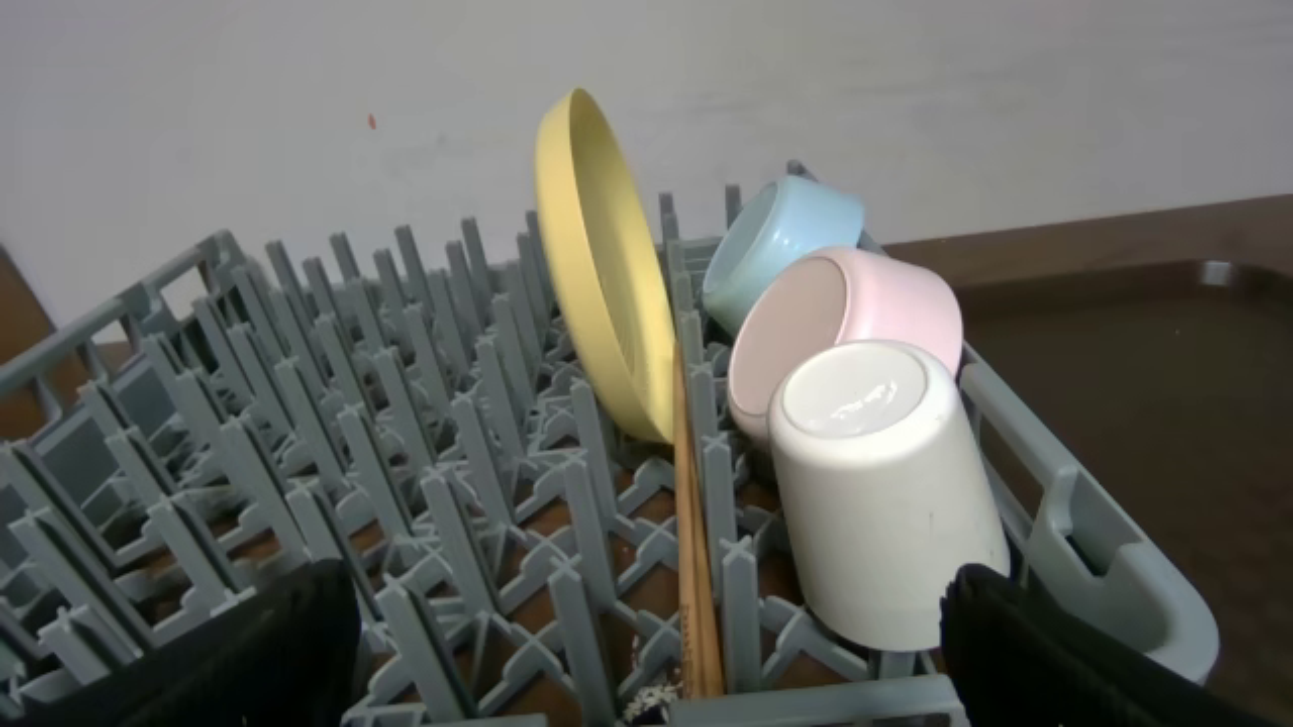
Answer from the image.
(1) Along whichever side is longest, how long is the cup located at [881, 481]? Answer in a sentence.
Solution: The real-world length of the cup located at [881, 481] comes to approximately 10.3 cm.
(2) What width must the gripper clear to close on the cup located at [881, 481]? Answer in a sentence.
Solution: The estimated width of the cup located at [881, 481] is 6.1 cm.
(3) Which is closest to the camera between the dark brown serving tray and the cup located at [881, 481]? Answer in a sentence.
Solution: Of the dark brown serving tray and the cup located at [881, 481], the shallower in depth is the cup.
